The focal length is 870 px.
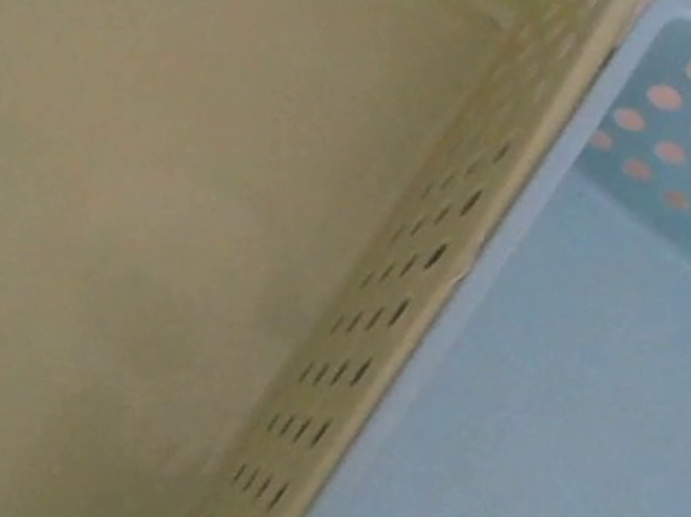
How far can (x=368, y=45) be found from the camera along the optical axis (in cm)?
26.5

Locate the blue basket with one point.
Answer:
(555, 504)

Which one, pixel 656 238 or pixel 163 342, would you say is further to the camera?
pixel 656 238

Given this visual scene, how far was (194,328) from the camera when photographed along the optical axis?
0.784 ft

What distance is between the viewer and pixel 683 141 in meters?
0.23

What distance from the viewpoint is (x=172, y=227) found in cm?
24.2

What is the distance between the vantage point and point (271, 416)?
22.1cm

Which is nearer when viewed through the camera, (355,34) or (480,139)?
(480,139)

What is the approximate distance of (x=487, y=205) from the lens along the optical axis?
0.17m

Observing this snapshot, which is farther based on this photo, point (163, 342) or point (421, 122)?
point (421, 122)

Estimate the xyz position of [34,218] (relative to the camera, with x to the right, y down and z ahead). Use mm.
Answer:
(-85, -11, 233)

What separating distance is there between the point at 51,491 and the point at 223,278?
0.07 m

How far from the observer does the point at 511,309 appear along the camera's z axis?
257mm

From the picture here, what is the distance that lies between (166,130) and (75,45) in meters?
0.04

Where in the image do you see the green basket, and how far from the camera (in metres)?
(27, 174), 0.235 metres

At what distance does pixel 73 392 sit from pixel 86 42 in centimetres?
9.9

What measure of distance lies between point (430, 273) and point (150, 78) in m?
0.11

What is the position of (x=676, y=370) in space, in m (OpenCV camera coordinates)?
(0.101, 0.034, 0.265)

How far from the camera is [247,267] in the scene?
24.5 centimetres
